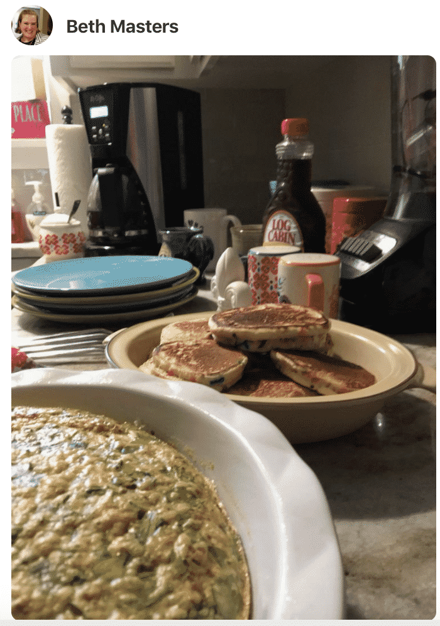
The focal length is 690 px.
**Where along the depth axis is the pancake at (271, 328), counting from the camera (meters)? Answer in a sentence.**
From where the picture was taken, the pancake at (271, 328) is about 0.621 m away.

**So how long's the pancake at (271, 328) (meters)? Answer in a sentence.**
At its longest, the pancake at (271, 328) measures roughly 0.108 m.

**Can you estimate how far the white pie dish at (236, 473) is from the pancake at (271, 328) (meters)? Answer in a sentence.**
The actual distance between the pancake at (271, 328) and the white pie dish at (236, 473) is close to 0.196 m.

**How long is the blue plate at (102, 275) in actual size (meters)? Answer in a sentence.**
The span of the blue plate at (102, 275) along its longest direction is 0.250 m.

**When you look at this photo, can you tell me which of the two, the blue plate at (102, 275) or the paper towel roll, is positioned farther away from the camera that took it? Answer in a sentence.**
Between the blue plate at (102, 275) and the paper towel roll, the more distant from the lens is the paper towel roll.

